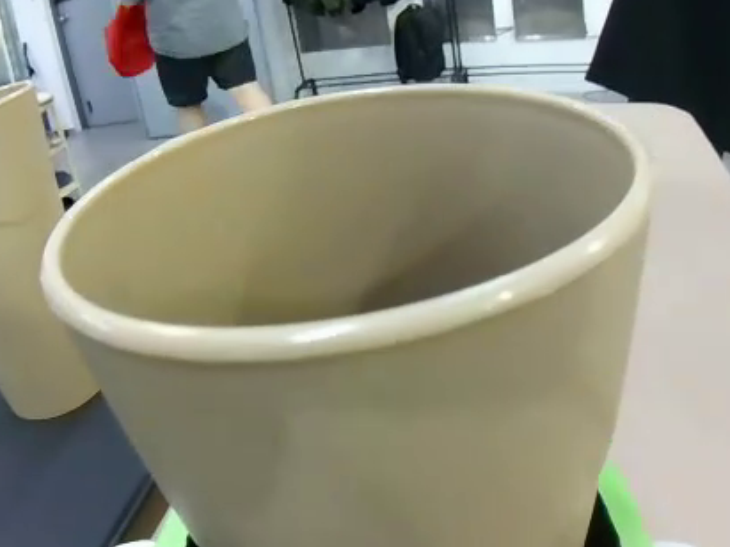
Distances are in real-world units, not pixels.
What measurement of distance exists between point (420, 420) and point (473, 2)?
13.378 feet

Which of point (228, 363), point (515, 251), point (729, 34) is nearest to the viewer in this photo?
point (228, 363)

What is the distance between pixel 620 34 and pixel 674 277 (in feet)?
3.716

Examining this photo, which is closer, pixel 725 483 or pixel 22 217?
pixel 725 483

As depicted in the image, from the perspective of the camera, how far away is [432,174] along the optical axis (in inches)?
4.68

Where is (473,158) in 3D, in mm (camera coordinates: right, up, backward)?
(19, 21, -114)

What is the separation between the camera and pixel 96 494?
10.09 inches

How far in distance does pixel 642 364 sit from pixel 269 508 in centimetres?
22.3

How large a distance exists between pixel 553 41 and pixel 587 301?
408.9 centimetres

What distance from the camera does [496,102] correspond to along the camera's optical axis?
0.350 feet

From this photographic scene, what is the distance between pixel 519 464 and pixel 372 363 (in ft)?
0.080

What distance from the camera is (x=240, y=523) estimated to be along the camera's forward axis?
77 millimetres

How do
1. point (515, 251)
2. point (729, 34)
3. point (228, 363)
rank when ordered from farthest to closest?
point (729, 34) > point (515, 251) > point (228, 363)

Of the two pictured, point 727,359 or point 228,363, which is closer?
point 228,363

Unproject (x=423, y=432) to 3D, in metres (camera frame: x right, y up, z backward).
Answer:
(0.006, -0.016, -0.066)

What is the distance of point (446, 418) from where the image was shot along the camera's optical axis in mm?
65

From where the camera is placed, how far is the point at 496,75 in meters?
3.916

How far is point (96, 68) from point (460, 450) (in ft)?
16.270

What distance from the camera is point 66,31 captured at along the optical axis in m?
4.233

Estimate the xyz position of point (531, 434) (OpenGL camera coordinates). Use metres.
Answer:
(0.019, -0.018, -0.070)

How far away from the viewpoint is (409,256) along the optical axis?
128 millimetres

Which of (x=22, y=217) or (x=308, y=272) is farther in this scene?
(x=22, y=217)

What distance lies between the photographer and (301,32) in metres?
3.927
